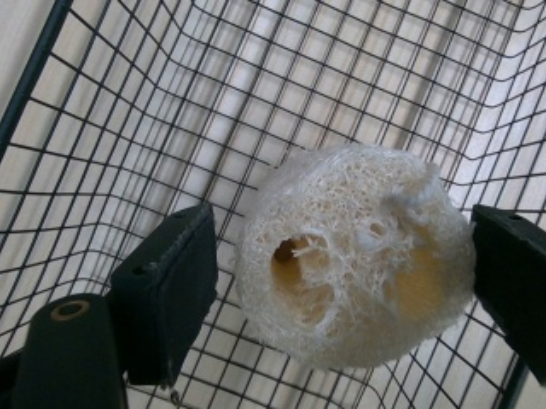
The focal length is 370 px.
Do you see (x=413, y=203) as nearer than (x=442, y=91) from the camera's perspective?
Yes

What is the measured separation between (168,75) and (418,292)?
5.62 inches

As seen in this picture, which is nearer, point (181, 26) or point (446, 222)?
point (446, 222)

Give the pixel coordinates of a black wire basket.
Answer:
(118, 128)

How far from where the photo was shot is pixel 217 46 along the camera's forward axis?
0.17m

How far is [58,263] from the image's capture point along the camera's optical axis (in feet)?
0.57

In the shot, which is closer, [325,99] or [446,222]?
[446,222]

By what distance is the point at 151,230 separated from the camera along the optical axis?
173 millimetres

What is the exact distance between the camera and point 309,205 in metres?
0.09

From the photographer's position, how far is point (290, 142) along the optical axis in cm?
17.0

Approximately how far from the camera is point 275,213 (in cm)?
8.8

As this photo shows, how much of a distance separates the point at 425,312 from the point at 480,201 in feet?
0.33

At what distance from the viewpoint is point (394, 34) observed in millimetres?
169

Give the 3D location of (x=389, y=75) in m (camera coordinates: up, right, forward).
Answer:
(0.061, 0.055, 0.170)

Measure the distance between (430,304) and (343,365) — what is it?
0.094 feet

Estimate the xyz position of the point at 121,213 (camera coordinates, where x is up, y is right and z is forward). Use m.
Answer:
(-0.004, -0.068, 0.173)

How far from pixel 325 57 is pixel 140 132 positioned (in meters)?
0.09

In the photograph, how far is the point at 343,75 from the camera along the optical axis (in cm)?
17.0
